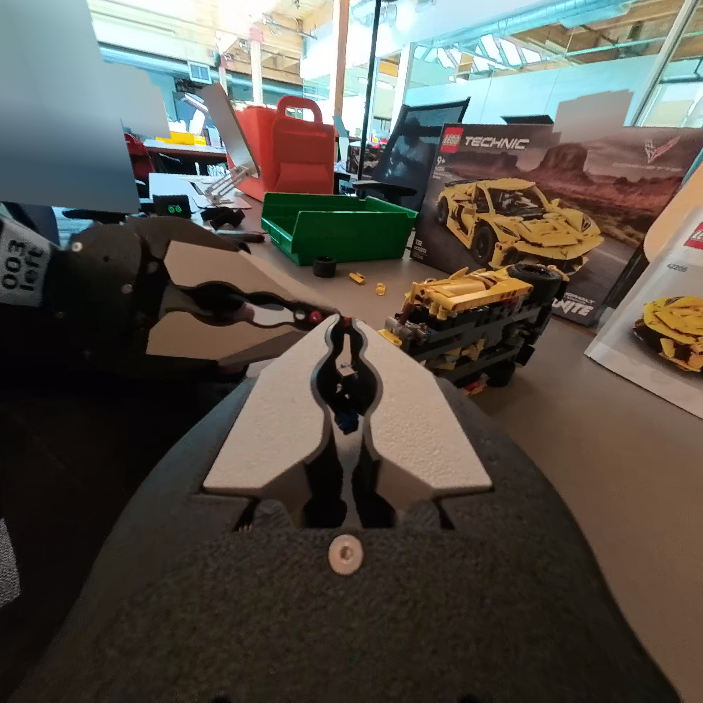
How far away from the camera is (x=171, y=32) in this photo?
4.498 m

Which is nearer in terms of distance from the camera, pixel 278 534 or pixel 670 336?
pixel 278 534

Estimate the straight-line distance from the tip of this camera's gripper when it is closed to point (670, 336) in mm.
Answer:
404

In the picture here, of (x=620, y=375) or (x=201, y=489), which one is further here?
(x=620, y=375)

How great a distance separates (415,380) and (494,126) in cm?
61.9

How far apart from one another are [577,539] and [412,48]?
6.929 m

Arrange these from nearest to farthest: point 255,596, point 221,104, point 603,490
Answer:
point 255,596, point 603,490, point 221,104

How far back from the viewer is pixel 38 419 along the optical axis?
23.7 centimetres

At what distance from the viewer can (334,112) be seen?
469.5 centimetres

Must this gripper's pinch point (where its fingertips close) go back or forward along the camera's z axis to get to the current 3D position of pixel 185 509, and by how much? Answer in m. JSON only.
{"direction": "back", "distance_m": 0.092}

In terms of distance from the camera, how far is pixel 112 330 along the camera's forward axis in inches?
6.18

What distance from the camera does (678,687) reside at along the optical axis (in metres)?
0.143

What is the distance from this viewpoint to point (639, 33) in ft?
9.573

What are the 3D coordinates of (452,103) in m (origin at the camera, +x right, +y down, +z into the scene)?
(0.384, -0.945, 1.122)

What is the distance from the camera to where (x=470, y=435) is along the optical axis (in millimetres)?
76

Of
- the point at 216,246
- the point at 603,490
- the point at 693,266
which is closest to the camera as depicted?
the point at 216,246

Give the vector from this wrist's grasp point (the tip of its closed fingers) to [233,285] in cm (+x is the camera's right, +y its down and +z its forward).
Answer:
(-6.2, -2.0, 0.5)

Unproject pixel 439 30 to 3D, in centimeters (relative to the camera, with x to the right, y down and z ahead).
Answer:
(127.0, -462.4, 425.5)

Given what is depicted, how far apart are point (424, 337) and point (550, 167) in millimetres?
457

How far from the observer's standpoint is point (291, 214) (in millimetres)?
711

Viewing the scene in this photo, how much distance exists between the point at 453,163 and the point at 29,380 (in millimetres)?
701

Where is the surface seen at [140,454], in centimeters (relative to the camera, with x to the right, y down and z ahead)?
(-14.3, 7.0, 20.0)

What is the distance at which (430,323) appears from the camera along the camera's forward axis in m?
0.222

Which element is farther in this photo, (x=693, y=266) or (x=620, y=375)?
(x=620, y=375)

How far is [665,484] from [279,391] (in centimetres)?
33.3

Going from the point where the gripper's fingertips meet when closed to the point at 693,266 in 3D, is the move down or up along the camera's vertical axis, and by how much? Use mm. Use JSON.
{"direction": "up", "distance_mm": 76}

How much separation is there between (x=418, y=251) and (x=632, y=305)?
0.411m
